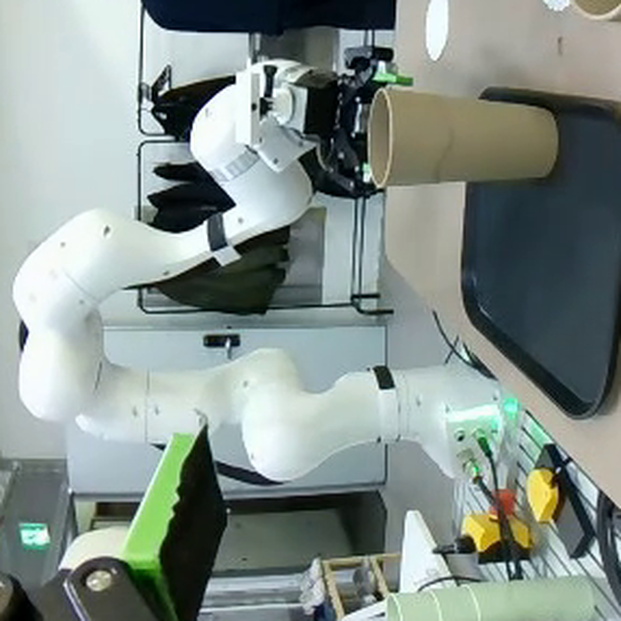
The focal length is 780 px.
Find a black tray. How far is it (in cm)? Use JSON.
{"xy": [550, 245], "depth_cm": 71.1}
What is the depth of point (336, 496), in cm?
506.1
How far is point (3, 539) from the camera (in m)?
4.07
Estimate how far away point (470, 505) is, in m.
1.17
